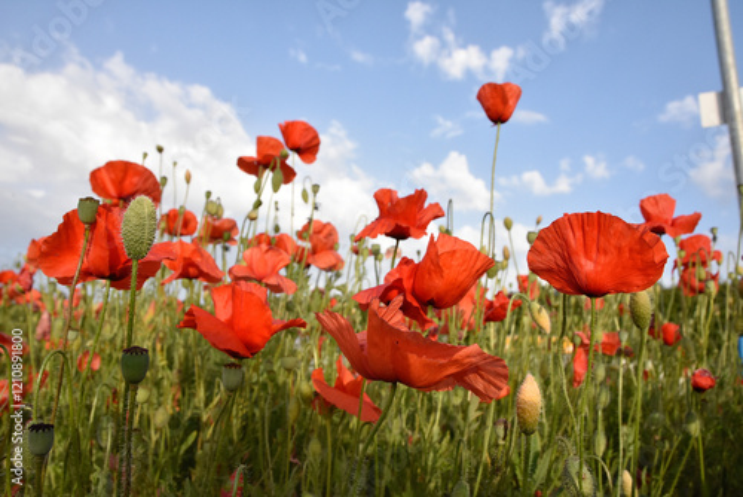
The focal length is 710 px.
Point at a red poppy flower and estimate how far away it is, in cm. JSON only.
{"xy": [415, 354], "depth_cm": 23.5}
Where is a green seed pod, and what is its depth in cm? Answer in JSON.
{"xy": [138, 228], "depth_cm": 25.3}
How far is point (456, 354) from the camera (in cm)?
23.3
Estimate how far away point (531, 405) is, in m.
0.29
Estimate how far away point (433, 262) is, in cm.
30.4
